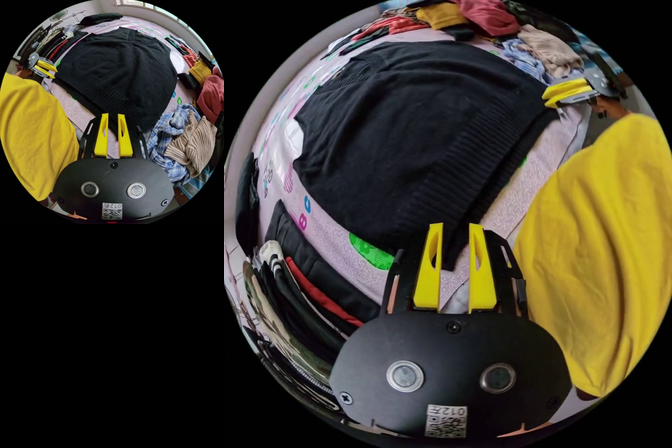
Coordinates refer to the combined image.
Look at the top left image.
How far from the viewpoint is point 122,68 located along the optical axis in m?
0.19

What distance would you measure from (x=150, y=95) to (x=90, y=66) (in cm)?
24.2

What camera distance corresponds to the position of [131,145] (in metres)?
0.07

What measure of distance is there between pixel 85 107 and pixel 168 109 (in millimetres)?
289

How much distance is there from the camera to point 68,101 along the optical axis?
0.668 feet

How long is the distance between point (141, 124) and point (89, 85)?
7.78 inches

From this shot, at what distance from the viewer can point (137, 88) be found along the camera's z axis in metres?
0.18

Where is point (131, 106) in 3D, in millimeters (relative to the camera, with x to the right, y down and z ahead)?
(55, -22, 177)

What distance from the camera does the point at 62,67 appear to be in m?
0.21

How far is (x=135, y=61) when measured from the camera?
7.24 inches

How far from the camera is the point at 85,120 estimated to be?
20.0 centimetres

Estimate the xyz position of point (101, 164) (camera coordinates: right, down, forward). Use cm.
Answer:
(-0.8, 4.1, 4.3)

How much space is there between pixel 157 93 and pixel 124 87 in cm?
11.5

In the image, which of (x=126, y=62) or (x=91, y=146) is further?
(x=126, y=62)

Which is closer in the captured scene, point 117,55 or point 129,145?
point 129,145

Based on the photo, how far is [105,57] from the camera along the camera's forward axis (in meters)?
0.20

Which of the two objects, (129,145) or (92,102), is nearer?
(129,145)
